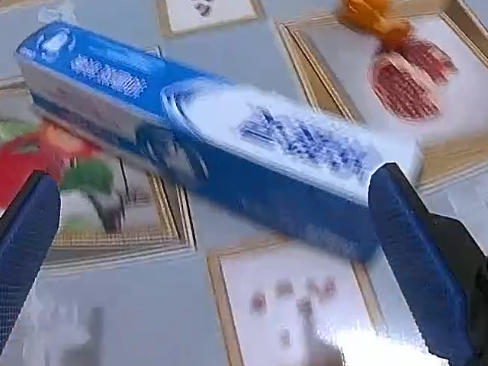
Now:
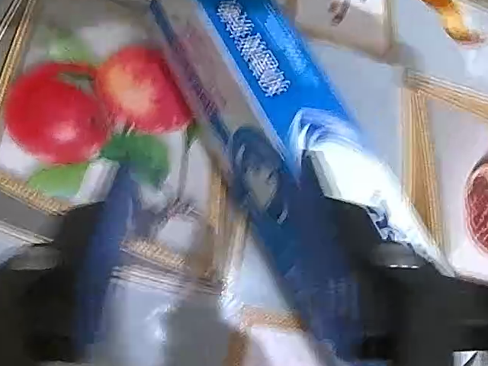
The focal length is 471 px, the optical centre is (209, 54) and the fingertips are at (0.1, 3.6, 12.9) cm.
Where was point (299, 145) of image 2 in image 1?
[176, 112]
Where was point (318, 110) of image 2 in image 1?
[174, 83]
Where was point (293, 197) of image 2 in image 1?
[201, 151]
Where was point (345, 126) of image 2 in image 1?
[204, 82]
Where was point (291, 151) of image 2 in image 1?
[173, 120]
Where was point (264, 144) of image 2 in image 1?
[155, 129]
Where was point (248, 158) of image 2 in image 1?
[155, 148]
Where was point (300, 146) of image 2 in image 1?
[177, 113]
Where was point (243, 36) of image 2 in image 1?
[97, 72]
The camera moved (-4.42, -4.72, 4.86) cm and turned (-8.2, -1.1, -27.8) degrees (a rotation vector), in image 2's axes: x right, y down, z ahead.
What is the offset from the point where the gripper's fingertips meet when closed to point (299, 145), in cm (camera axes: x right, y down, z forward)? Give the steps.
Same point in image 1: (176, 112)
Lens distortion: small
Corrected for the turn = (176, 112) rotated by (8.2, 1.1, 27.8) degrees = (178, 27)
Shift in x = 178 - 299 = -121 px
Pixels from centre = 178 - 209 = -31 px
Depth = (focal length * move right - pixels from centre * move ahead) / shift = (471 * (-4.42) - (-31) * 4.86) / (-121) = (-2081.82 - (-150.66)) / (-121) = -1931.16 / (-121) = 16.0 cm
Right of the camera = (x - centre x) * depth / focal length = (299 - 209) * 16.0 / 471 = 3.1 cm
Down from the camera = (y - centre y) * depth / focal length = (145 - 54) * 16.0 / 471 = 3.1 cm
Offset = (right, down, depth) - fingertips = (3.1, 3.1, 16.0) - (0.1, 3.6, 12.9) = (3.0, -0.5, 3.1) cm
Between the fingers? no
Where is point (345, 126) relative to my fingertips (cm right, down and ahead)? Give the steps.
Same point in image 1: (204, 82)
Lens distortion: small
Corrected for the turn = (204, 82) rotated by (8.2, 1.1, 27.8) degrees = (216, 14)
Shift in x = 216 - 345 = -129 px
Pixels from centre = 216 - 209 = 7 px
Depth = (focal length * move right - pixels from centre * move ahead) / shift = (471 * (-4.42) - 7 * 4.86) / (-129) = (-2081.82 - 34.02) / (-129) = -2115.84 / (-129) = 16.4 cm
Right of the camera ~ 4.9 cm
Down from the camera ~ 2.6 cm
Offset = (right, down, depth) - fingertips = (4.9, 2.6, 16.4) - (0.1, 3.6, 12.9) = (4.8, -1.0, 3.5) cm
Between the fingers? no
